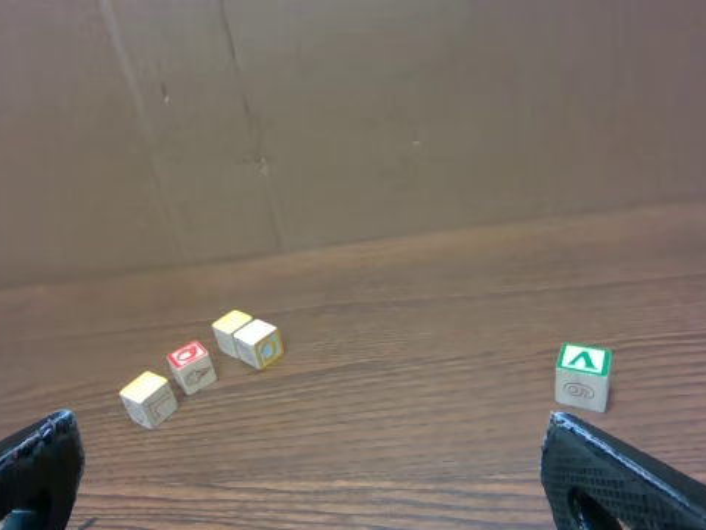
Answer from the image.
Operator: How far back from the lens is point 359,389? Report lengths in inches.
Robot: About 15.1 inches
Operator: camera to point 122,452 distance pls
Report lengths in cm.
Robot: About 35.7 centimetres
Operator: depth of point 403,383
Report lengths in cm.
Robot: About 38.0 centimetres
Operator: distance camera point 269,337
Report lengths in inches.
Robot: About 16.6 inches
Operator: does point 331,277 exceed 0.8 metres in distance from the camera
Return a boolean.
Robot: False
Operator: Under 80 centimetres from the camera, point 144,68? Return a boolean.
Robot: True
